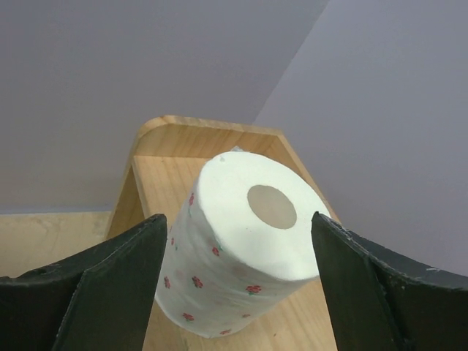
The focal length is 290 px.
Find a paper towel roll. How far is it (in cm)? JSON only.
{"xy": [239, 248], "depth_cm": 16.4}
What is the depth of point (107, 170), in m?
0.659
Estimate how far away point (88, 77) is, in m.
0.488
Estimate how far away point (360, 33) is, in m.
0.469
